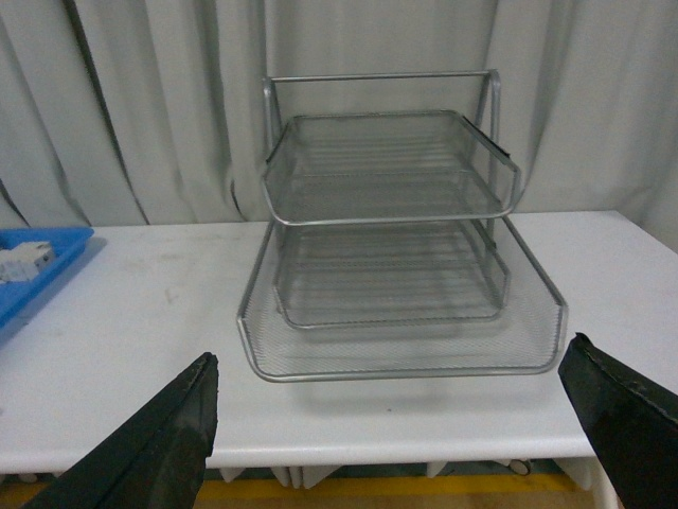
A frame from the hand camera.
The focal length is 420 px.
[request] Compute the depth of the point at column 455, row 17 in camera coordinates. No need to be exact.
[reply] The point at column 455, row 17 sits about 61 cm away.
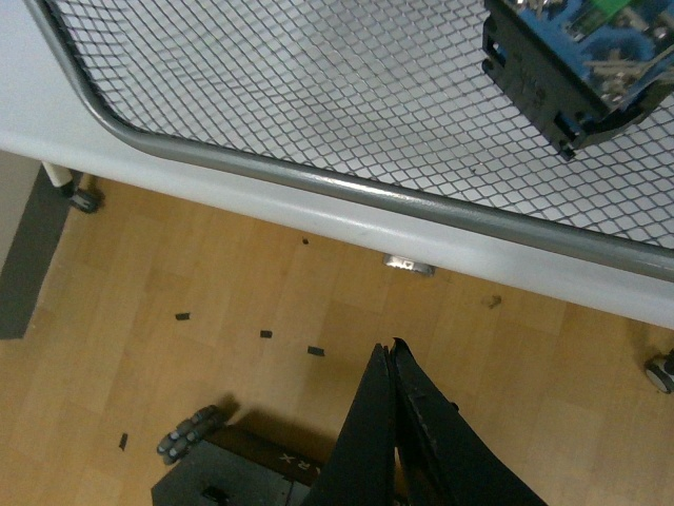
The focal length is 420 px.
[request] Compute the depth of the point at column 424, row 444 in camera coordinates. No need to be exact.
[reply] The point at column 424, row 444 sits about 7 cm away.
